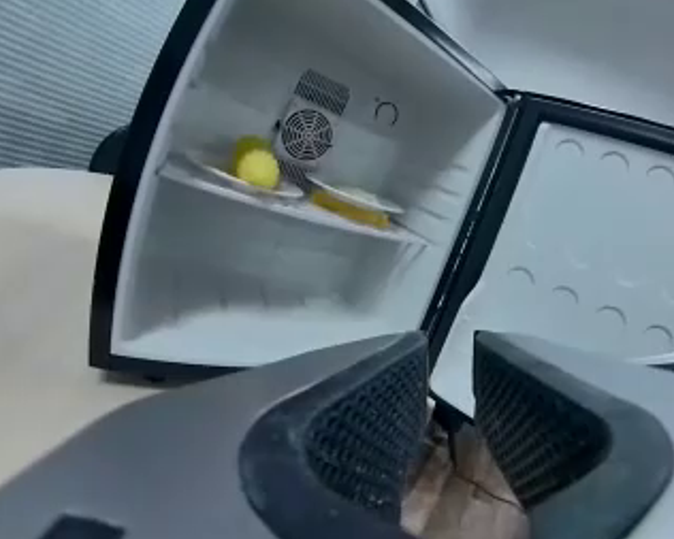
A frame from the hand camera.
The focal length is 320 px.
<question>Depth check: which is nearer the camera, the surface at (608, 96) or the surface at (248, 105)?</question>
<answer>surface at (248, 105)</answer>
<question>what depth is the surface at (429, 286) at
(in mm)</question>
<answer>451</answer>
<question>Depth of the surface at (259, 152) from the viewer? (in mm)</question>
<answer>340</answer>
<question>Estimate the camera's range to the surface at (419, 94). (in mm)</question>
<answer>448</answer>
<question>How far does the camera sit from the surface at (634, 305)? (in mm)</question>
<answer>261</answer>
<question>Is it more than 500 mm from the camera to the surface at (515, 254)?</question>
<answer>No.</answer>
